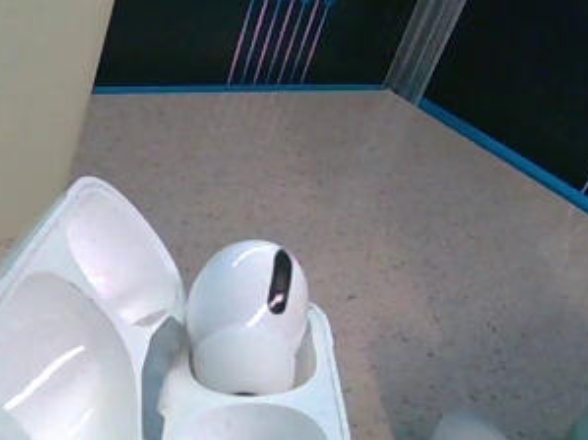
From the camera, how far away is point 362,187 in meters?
0.643

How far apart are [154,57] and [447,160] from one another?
0.985ft

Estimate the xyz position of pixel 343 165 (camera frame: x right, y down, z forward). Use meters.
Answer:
(0.041, -0.045, 0.667)

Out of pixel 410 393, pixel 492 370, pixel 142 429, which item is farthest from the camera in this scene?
pixel 492 370

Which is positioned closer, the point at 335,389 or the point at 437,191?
the point at 335,389

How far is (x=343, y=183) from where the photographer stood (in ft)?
2.092

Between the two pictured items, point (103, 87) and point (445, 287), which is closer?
point (445, 287)

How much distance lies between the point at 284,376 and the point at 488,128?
878 millimetres

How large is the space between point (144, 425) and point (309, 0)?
2.530 ft

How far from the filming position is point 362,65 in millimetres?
927

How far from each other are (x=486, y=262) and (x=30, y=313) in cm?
56.0

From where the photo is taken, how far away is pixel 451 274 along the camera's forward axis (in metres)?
0.562

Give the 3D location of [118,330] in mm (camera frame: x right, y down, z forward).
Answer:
(-18, 12, 79)

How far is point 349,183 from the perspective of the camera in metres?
0.641

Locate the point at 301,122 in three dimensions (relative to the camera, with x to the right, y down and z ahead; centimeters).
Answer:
(0.6, -8.9, 72.5)

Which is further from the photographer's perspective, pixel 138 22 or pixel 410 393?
pixel 138 22

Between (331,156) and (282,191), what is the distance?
0.366 ft

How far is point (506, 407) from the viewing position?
1.441ft

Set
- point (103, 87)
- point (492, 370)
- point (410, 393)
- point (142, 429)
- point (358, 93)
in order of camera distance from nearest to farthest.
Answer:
1. point (142, 429)
2. point (410, 393)
3. point (492, 370)
4. point (103, 87)
5. point (358, 93)

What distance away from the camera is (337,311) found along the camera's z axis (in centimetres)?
46.4

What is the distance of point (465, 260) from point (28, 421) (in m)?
0.555

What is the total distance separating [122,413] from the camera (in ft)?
0.224

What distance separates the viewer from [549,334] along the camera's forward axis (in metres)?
0.533
